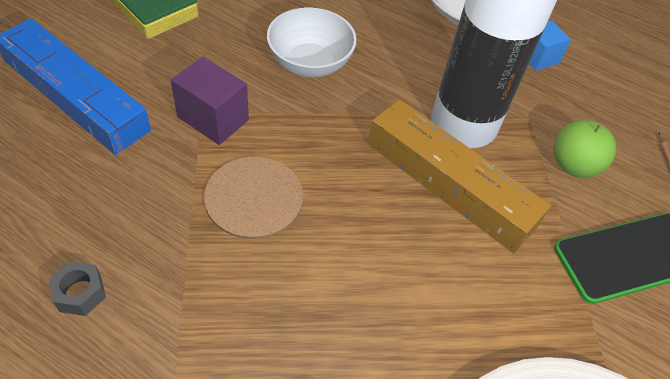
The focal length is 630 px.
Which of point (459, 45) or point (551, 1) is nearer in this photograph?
point (551, 1)

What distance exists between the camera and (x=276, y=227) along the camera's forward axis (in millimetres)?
593

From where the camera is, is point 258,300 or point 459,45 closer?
point 258,300

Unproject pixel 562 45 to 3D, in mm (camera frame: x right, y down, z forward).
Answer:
(268, -170, 738)

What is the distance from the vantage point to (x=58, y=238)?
22.53 inches

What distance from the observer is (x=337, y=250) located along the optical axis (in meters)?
0.588

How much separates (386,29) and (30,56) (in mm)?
406

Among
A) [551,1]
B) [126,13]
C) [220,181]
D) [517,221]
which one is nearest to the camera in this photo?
[551,1]

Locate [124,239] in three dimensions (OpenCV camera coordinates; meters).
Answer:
(-0.194, 0.046, 0.577)

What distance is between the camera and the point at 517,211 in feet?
1.912

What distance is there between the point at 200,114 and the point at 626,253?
43.9 cm

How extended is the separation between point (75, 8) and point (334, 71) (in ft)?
1.078

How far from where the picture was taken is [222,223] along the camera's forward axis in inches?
23.23

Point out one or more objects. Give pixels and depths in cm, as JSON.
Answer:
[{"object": "cube", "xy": [550, 47], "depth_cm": 73.1}, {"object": "nut", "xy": [69, 279], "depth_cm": 53.9}, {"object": "box", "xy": [74, 86], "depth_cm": 63.4}, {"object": "block", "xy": [210, 99], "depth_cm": 61.0}]

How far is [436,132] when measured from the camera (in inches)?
24.88

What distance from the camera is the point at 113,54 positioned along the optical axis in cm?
71.4

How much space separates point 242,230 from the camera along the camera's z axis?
1.927 feet

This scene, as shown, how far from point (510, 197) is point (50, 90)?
0.473 meters
